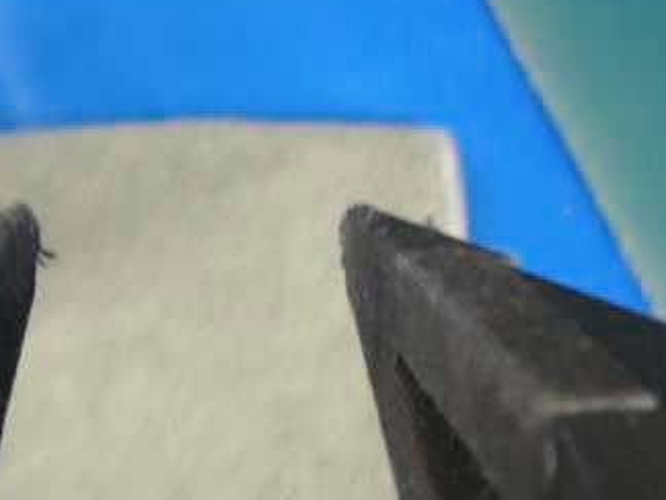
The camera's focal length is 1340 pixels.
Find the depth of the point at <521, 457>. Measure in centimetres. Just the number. 10.6
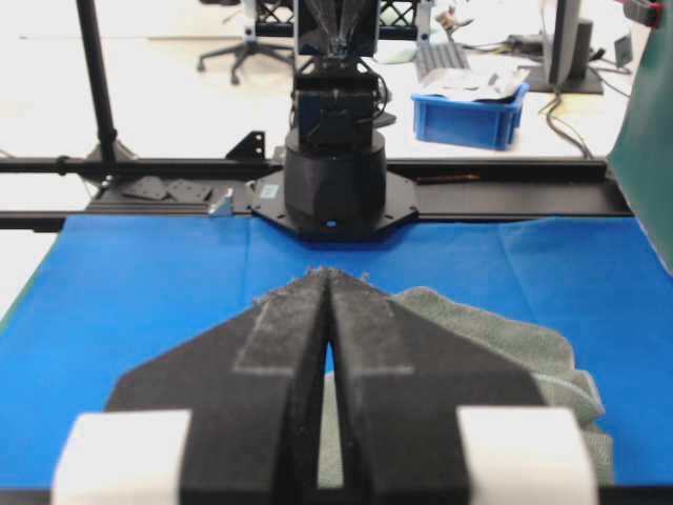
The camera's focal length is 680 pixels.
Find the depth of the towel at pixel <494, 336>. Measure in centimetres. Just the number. 58.6
